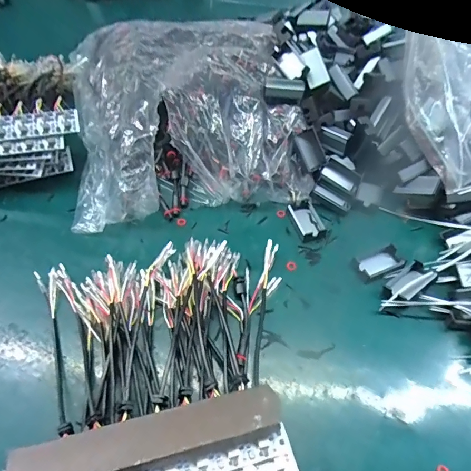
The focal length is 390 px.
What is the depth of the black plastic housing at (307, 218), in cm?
48.0
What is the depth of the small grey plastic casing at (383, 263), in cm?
44.2
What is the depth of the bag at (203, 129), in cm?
52.4
